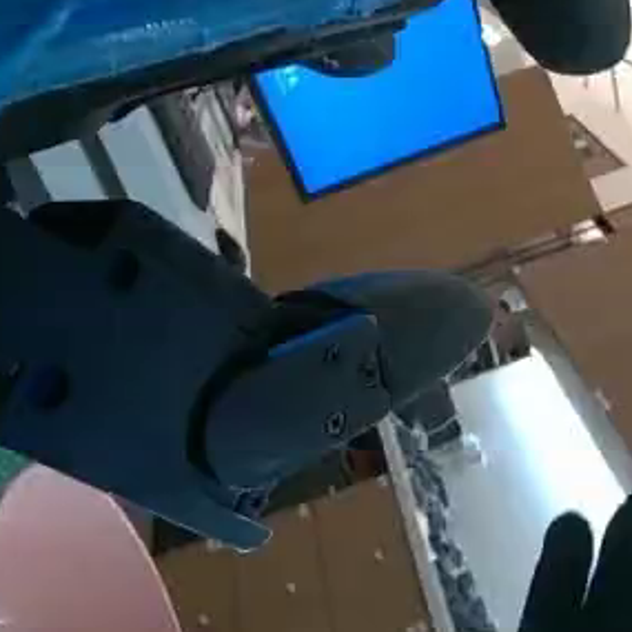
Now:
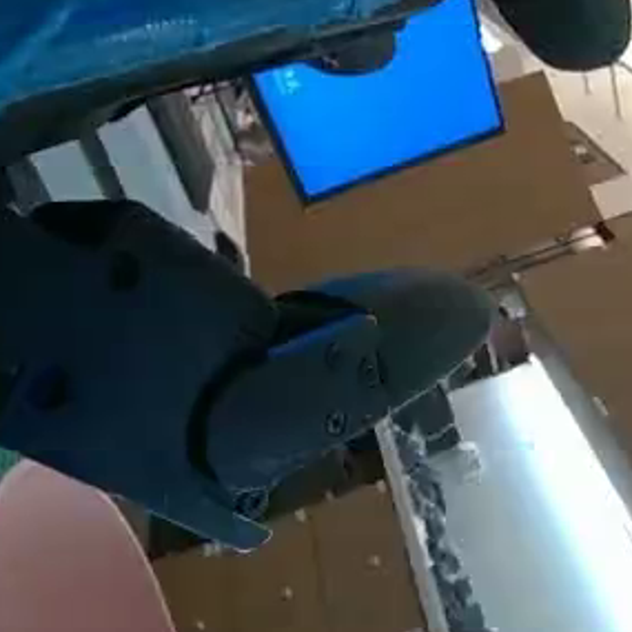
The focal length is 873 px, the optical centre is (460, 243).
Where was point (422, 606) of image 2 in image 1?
[425, 600]
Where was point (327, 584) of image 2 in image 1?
[330, 579]
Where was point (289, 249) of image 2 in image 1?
[290, 246]
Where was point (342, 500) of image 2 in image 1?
[345, 494]
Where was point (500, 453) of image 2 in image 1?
[501, 449]
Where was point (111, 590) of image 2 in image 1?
[118, 596]
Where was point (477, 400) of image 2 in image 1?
[479, 394]
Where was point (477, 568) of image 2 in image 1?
[480, 564]
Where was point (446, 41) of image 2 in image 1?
[446, 37]
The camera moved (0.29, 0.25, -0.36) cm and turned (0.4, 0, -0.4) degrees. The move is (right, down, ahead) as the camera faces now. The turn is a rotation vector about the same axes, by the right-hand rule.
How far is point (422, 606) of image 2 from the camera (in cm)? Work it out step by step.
Match in image 1: (425, 600)
Lens distortion: small
With the camera's turn undone = (425, 600) rotated by (-0.4, 0, 0.4) degrees = (422, 607)
Parallax in y = 607 - 606 = 1 px, too small to triangulate
Estimated depth ~ 229.5 cm
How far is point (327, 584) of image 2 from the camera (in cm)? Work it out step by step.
Match in image 1: (330, 579)
Lens distortion: small
With the camera's turn undone = (330, 579) rotated by (-0.4, 0, 0.4) degrees = (327, 585)
Parallax in y = 585 - 584 = 1 px, too small to triangulate
Estimated depth ~ 241.7 cm
